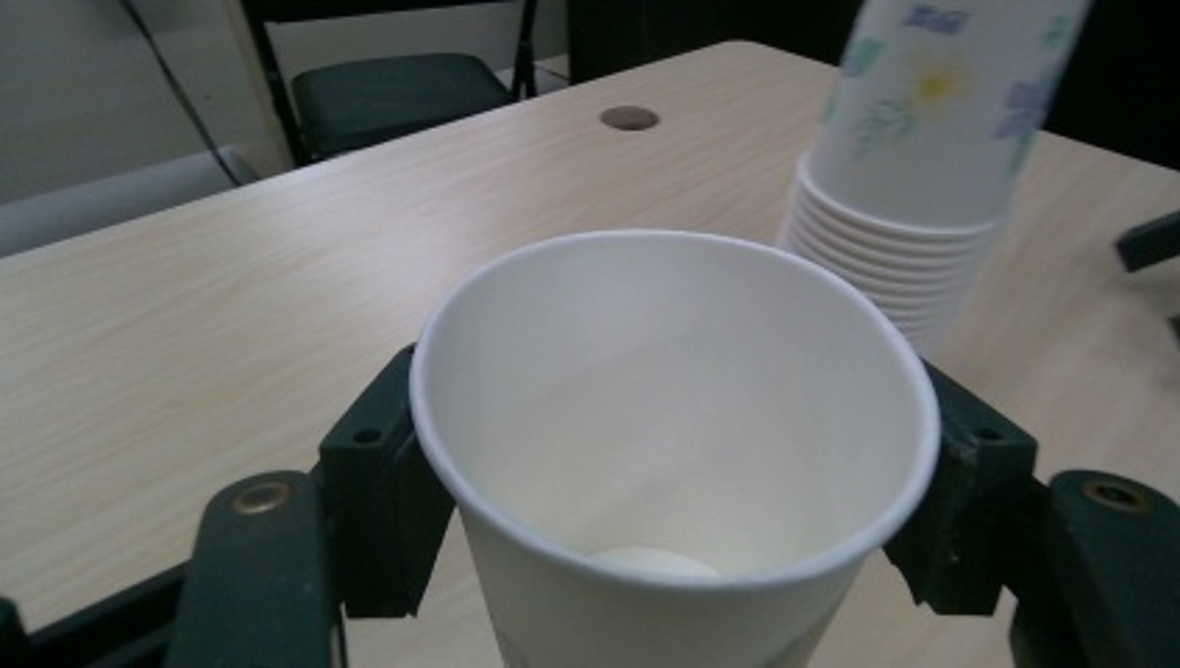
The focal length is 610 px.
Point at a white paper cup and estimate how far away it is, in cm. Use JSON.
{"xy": [669, 404], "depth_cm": 11.2}
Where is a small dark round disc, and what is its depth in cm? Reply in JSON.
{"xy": [633, 118], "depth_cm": 50.1}
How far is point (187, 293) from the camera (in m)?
0.32
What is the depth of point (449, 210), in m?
0.39
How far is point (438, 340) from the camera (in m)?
0.08
